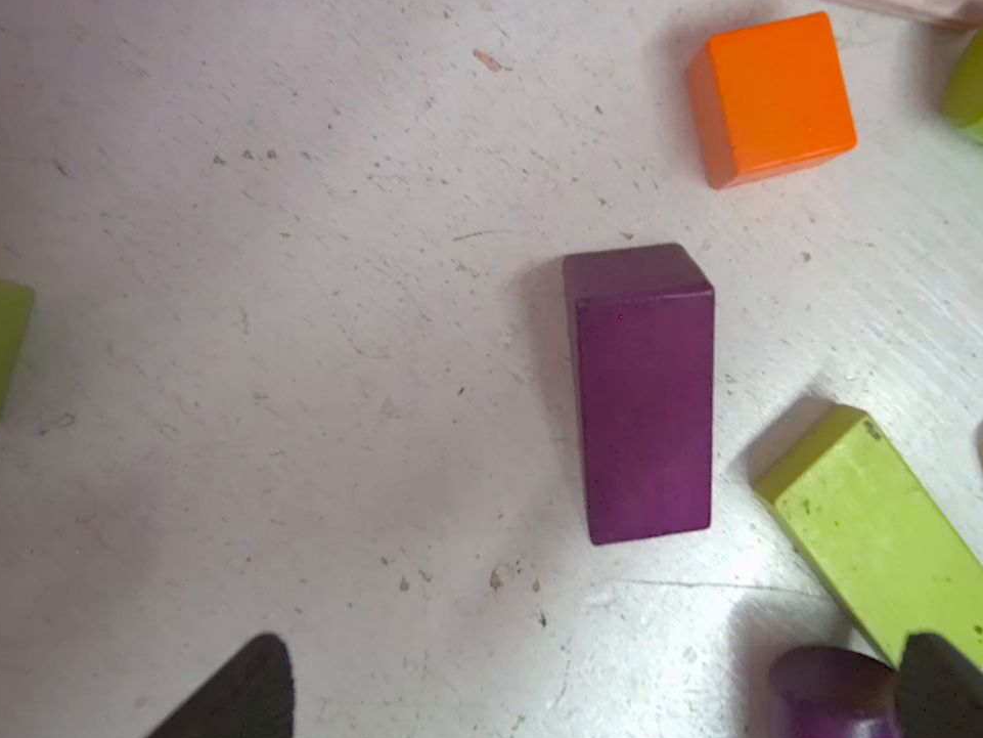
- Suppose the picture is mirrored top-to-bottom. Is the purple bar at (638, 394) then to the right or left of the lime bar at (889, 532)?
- left
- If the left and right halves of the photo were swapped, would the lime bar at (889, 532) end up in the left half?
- yes
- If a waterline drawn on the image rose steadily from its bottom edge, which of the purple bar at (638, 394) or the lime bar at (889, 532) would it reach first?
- the lime bar
